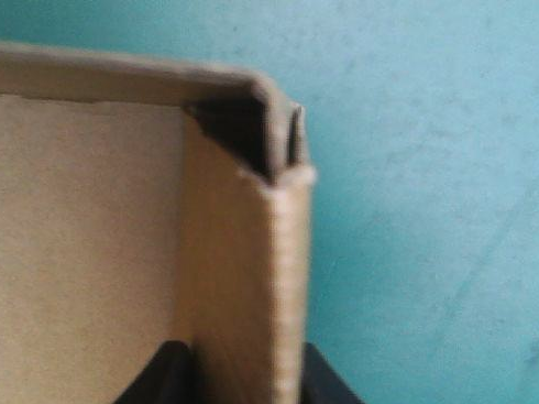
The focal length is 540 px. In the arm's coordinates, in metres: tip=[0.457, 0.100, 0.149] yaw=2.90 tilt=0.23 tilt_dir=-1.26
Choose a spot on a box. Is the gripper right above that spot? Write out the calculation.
Box: at (90, 208)
Where the gripper would land: (258, 302)
Error right in the picture ≈ -0.046 m
Error up in the picture ≈ 0.034 m
Picture right, in the arm's axes = (cos(yaw), sin(yaw)) = (cos(2.90), sin(2.90)) = (-0.971, 0.239)
Picture up, in the arm's axes = (-sin(yaw), cos(yaw)) = (-0.239, -0.971)
Move = error right × picture right + error up × picture up = -0.046 × (-0.971, 0.239) + 0.034 × (-0.239, -0.971) = (0.037, -0.044) m
New position = tip + move = (0.457, 0.100) + (0.037, -0.044) = (0.494, 0.056) m
Length of the move = √(0.037² + (-0.044)²) = 0.057 m
Lined up (within 0.02 m)? 0.057 ≥ 0.02, so no
